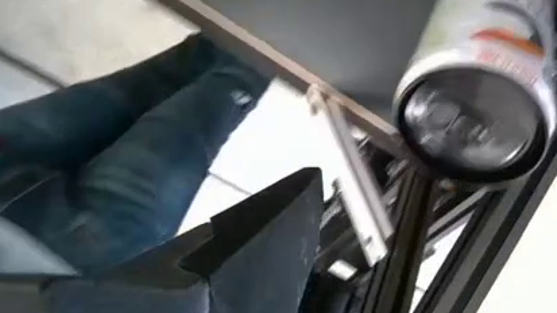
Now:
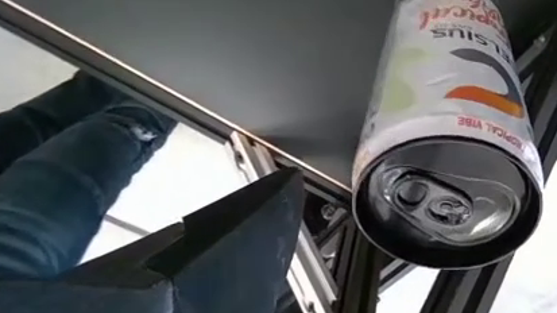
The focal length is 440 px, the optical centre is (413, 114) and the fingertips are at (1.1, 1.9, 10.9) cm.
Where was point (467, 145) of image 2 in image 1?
[486, 77]
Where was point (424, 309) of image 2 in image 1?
[457, 243]
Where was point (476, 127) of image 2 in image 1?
[493, 61]
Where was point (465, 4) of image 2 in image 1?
out of view
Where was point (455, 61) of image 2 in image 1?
[486, 10]
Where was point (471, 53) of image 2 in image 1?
[503, 5]
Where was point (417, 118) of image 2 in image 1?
[445, 51]
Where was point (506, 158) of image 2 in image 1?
[519, 91]
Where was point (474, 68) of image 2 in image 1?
[503, 16]
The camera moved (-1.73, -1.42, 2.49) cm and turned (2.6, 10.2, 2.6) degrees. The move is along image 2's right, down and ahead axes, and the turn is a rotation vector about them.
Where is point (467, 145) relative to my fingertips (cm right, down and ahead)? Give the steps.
In image 1: (486, 77)
Lens distortion: small
Without the rotation = (486, 77) rotated by (-2.6, -10.2, -2.6) degrees = (406, 96)
Shift in x = 406 - 467 = -61 px
Pixels from centre = 406 - 413 = -7 px
Depth = (focal length · move right - pixels from centre · move ahead) / shift = (440 · (-1.73) - (-7) · 2.49) / (-61) = (-761.2 - (-17.43)) / (-61) = -743.77 / (-61) = 12.2 cm
Right of the camera = (x - centre x) · depth / focal length = (467 - 413) · 12.2 / 440 = 1.5 cm
Down from the camera = (y - centre y) · depth / focal length = (145 - 114) · 12.2 / 440 = 0.9 cm
Offset = (right, down, depth) - fingertips = (1.5, 0.9, 12.2) - (1.1, 1.9, 10.9) = (0.4, -1.0, 1.3) cm
Between the fingers? no
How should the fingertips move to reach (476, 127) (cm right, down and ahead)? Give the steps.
In image 1: (493, 61)
Lens distortion: small
Without the rotation = (493, 61) rotated by (-2.6, -10.2, -2.6) degrees = (412, 80)
Shift in x = 412 - 476 = -64 px
Pixels from centre = 412 - 413 = -1 px
Depth = (focal length · move right - pixels from centre · move ahead) / shift = (440 · (-1.73) - (-1) · 2.49) / (-64) = (-761.2 - (-2.49)) / (-64) = -758.71 / (-64) = 11.9 cm
Right of the camera = (x - centre x) · depth / focal length = (476 - 413) · 11.9 / 440 = 1.7 cm
Down from the camera = (y - centre y) · depth / focal length = (127 - 114) · 11.9 / 440 = 0.4 cm
Offset = (right, down, depth) - fingertips = (1.7, 0.4, 11.9) - (1.1, 1.9, 10.9) = (0.6, -1.5, 1.0) cm
Between the fingers? maybe
